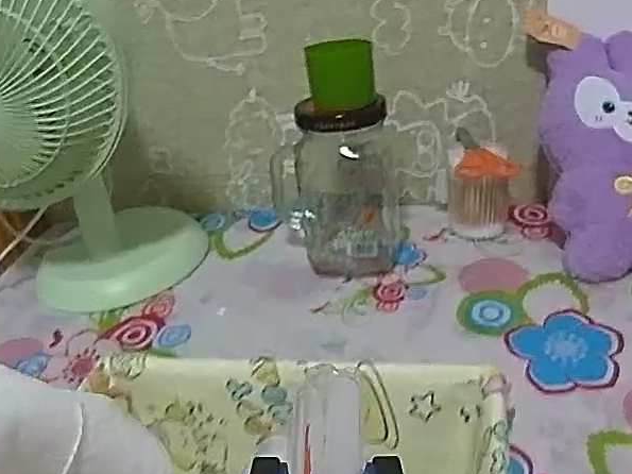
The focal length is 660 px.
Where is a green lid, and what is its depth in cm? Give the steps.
Pixel: (341, 66)
Opposite edges: (308, 78), (373, 72)
Apparent span = √((373 - 308)² + (78 - 72)²) = 65 px
Real span ≈ 4.8 cm
Depth = focal length × real span / apparent span = 660 × 4.8 / 65 = 48.7 cm
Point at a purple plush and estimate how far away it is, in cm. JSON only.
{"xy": [613, 109], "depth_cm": 47.1}
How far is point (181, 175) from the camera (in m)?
0.67
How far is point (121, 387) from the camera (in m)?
0.31
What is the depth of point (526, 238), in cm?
55.9
